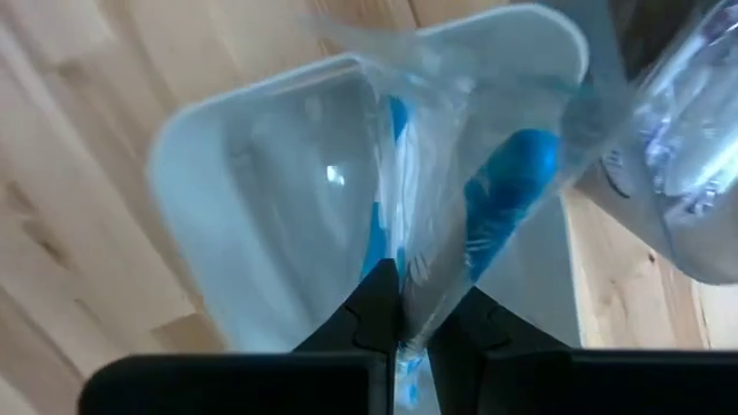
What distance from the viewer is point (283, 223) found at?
0.660ft

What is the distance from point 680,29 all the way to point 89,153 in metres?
0.284

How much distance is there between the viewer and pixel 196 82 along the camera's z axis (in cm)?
18.1

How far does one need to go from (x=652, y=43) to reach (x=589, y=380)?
0.211 meters

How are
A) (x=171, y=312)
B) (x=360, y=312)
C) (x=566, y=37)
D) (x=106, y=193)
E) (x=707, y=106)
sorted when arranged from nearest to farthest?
(x=360, y=312) < (x=566, y=37) < (x=707, y=106) < (x=106, y=193) < (x=171, y=312)

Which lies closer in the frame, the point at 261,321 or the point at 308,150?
the point at 308,150

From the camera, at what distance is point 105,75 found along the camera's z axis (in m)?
0.178

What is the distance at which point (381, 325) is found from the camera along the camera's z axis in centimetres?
6.6

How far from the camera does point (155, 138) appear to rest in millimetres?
188

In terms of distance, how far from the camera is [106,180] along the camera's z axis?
0.194 meters

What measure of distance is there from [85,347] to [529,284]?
0.268 m

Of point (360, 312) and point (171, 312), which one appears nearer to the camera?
point (360, 312)

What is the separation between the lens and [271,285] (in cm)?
21.3

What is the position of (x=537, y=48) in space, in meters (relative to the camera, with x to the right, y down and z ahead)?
(0.048, -0.047, 0.109)

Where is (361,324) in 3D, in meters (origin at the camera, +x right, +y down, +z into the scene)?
(-0.003, 0.021, 0.066)

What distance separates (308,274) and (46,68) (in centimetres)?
16.2

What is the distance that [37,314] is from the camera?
21.6 centimetres

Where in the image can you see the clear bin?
(249, 173)
